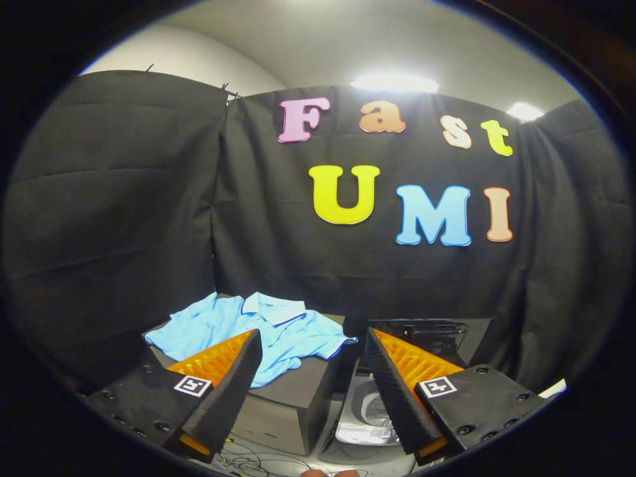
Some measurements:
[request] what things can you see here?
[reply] a light blue collared shirt on a dark boxy stand, colorful letters on a black curtain, a black machine-like object with an open lid, some cables on the floor, and two gripper fingers.
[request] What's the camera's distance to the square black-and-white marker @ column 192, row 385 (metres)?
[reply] Estimated at 0.056 m.
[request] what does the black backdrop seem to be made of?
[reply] fabric
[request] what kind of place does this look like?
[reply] an indoor area closed off with dark curtains
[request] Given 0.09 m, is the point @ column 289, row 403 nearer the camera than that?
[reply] No.
